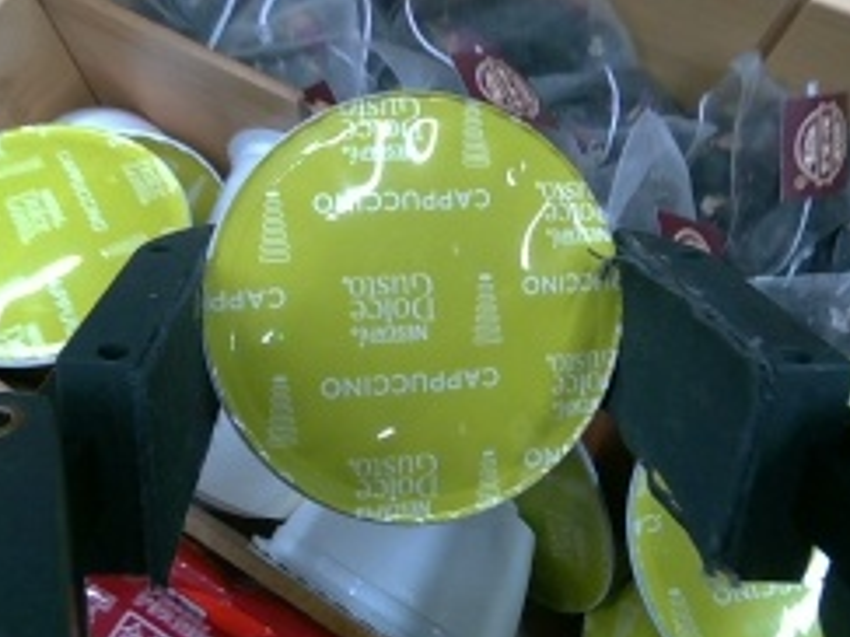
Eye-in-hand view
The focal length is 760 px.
teleop here, will the yellow-green foil lid located at (x=414, y=306) fit between the pads at 6 centimetres open? (Y/N) Y
I want to know how far the yellow-green foil lid located at (x=414, y=306) is from the camera. Give it in centimetres. 8.2
